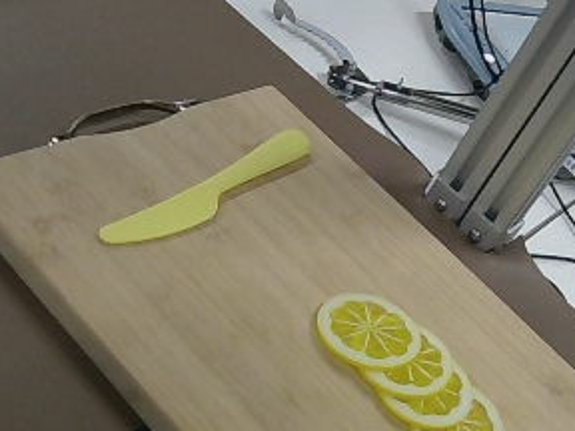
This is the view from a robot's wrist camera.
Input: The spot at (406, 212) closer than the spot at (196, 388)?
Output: no
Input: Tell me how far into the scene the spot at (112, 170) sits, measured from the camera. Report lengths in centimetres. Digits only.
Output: 53.9
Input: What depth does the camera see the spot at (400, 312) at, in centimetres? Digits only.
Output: 52.7
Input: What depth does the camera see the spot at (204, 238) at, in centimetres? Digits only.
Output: 52.7
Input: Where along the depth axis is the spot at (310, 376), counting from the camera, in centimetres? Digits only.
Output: 48.3
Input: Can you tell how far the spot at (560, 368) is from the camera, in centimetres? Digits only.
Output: 55.3
